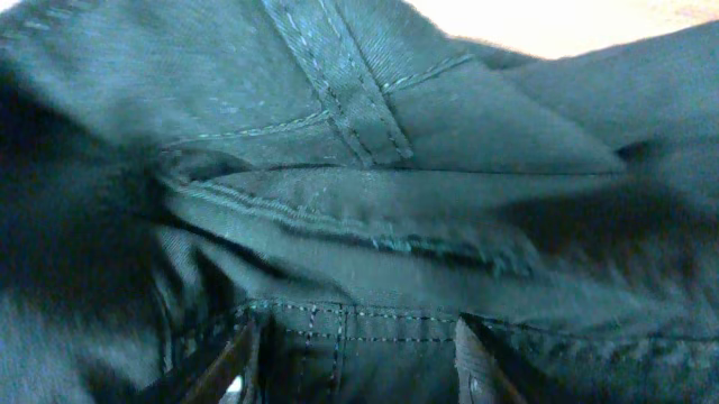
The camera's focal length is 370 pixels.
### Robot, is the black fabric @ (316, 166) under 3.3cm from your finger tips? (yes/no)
no

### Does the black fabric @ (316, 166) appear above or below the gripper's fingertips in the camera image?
above

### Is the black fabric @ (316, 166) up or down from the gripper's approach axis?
up

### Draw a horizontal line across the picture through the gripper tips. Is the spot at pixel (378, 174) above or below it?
above

